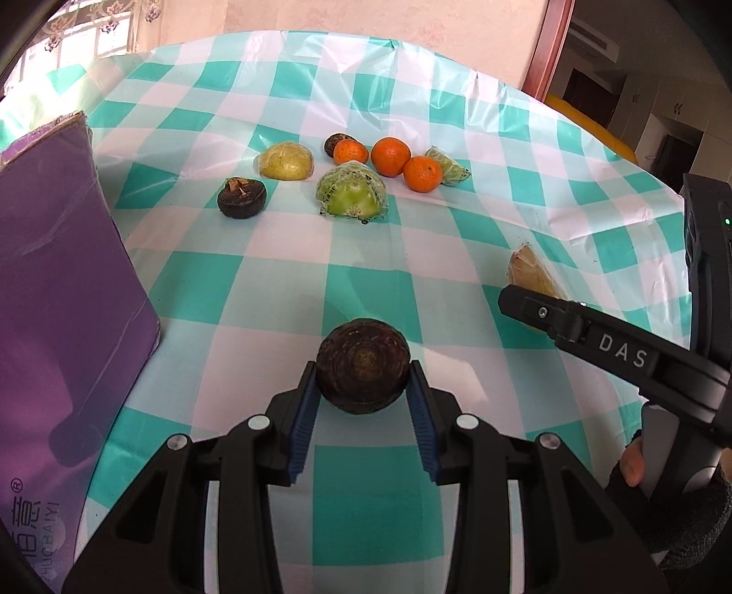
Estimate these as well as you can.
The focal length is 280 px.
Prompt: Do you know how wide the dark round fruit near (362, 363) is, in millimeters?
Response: 37 millimeters.

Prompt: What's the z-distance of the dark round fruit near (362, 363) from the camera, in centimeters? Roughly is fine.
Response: 11 centimeters.

